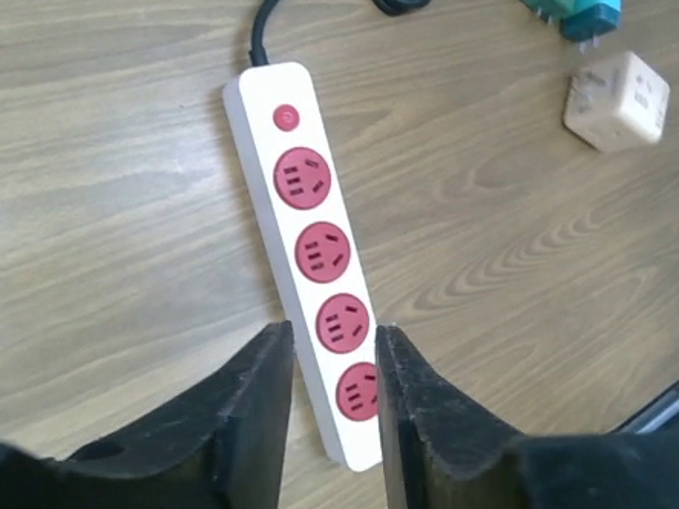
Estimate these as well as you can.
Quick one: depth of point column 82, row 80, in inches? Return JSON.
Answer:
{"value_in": 12.6}
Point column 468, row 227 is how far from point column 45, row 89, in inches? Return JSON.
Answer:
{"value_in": 11.5}
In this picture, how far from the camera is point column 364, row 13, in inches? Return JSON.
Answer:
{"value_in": 16.0}
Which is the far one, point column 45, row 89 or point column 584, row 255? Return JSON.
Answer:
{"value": "point column 584, row 255"}
